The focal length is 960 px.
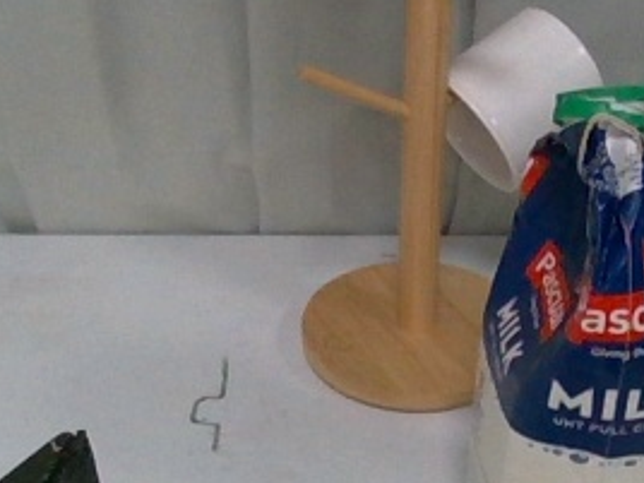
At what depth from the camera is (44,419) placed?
1.609 feet

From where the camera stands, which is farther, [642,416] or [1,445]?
[1,445]

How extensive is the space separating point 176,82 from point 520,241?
0.907 feet

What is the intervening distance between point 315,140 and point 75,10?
15.3 cm

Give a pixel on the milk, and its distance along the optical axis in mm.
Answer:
(582, 397), 291 mm

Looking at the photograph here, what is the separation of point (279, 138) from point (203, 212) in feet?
0.26

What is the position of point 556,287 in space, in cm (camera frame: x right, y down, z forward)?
(7.8, 1.5, 31.6)

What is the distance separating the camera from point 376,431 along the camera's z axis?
476mm

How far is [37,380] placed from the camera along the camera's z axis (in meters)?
0.52

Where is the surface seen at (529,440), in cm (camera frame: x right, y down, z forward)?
(6.8, 6.5, 31.0)

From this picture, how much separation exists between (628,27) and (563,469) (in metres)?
0.31

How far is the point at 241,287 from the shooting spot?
1.920 feet

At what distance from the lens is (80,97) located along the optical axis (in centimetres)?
56.2

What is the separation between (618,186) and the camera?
0.896ft

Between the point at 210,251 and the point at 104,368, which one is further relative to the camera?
the point at 210,251

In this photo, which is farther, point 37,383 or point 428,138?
point 37,383

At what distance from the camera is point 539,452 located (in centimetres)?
31.0

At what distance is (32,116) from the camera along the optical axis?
572mm
